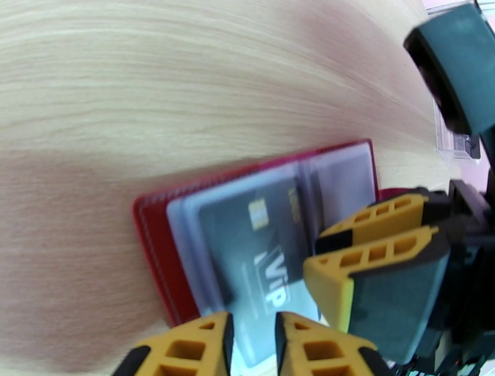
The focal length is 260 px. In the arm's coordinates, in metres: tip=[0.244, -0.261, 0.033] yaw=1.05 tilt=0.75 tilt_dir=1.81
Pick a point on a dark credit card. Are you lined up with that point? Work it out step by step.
Dark credit card: pixel (247, 248)
Going straight down, the gripper lands at: (233, 306)
Error right in the image ≈ 0.008 m
Error up in the image ≈ 0.025 m
Image right, in the arm's axes = (cos(yaw), sin(yaw)) = (cos(1.05), sin(1.05)) = (0.498, 0.867)
Image up, in the arm's axes = (-sin(yaw), cos(yaw)) = (-0.867, 0.498)
Move = error right * image right + error up * image up = 0.008 * (0.498, 0.867) + 0.025 * (-0.867, 0.498) = (-0.018, 0.019) m
Target = tip + move = (0.244, -0.261) + (-0.018, 0.019) = (0.226, -0.242) m
Length of the move = sqrt((-0.018)^2 + 0.019^2) = 0.026 m
Lined up (within 0.02 m)? 0.026 >= 0.02, so no
